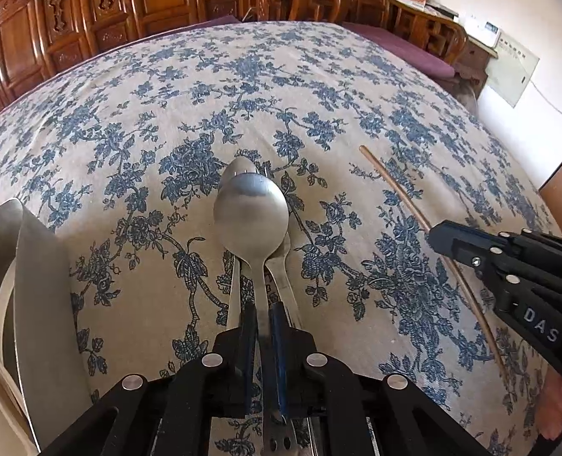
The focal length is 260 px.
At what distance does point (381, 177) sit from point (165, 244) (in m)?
0.165

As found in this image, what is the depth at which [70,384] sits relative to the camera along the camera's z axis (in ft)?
0.257

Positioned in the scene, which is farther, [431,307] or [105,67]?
[105,67]

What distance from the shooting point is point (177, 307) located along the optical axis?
4.98 inches

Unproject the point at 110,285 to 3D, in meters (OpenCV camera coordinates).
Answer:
(-0.102, 0.033, 0.128)

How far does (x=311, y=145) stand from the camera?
205 millimetres

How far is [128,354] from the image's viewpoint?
0.108 meters

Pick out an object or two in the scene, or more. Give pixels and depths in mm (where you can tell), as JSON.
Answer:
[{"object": "large metal spoon", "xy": [251, 216], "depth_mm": 139}, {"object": "grey utensil tray", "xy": [38, 288]}]

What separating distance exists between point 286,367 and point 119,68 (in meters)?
0.468

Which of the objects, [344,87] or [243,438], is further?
[344,87]

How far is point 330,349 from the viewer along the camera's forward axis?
0.399 ft

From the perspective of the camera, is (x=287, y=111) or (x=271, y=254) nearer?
(x=271, y=254)

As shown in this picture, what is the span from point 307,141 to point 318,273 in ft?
0.382

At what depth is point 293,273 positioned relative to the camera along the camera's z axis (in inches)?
5.65

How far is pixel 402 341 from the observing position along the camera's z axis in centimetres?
12.5

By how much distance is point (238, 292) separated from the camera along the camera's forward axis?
13.4 cm

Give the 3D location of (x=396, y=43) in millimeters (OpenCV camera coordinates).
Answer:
(488, -773, 794)

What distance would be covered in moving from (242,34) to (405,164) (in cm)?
39.7
